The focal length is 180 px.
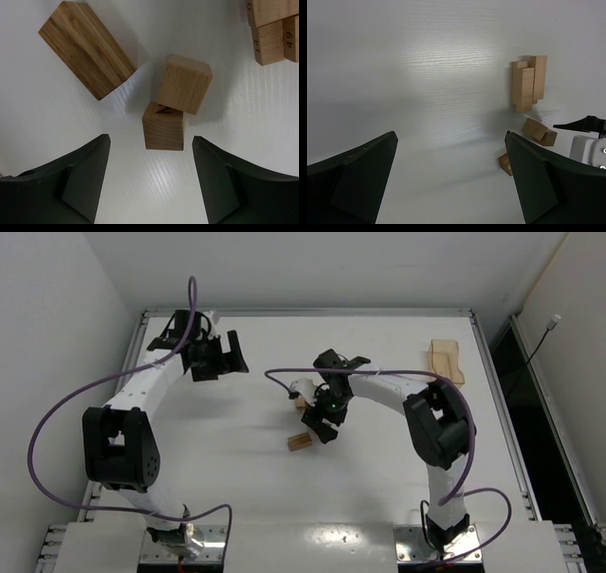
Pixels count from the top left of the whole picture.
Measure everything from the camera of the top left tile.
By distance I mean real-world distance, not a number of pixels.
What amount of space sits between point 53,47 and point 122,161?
0.412 ft

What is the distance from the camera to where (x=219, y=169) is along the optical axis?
0.092 meters

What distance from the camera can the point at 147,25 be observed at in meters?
0.129

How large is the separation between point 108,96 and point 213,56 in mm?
92

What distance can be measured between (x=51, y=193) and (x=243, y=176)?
0.236 feet

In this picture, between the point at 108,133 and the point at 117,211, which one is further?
the point at 117,211

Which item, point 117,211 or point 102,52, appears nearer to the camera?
point 102,52

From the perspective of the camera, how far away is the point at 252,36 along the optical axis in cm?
12.1

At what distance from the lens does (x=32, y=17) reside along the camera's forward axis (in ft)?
0.462

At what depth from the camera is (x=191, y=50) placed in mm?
133

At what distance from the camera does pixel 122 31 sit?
13.4 cm

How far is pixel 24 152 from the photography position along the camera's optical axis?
0.218m

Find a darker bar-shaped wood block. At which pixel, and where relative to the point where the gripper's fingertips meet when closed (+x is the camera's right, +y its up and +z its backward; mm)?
[86, 48], offset (-40, 63, 32)

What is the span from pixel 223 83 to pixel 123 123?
0.307ft

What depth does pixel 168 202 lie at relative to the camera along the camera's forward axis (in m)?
0.215

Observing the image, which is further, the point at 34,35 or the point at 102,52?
the point at 34,35

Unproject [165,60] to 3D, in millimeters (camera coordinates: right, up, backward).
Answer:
(10, 41, -139)

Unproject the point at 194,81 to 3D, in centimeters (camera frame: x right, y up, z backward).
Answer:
(2.6, 2.0, -11.5)
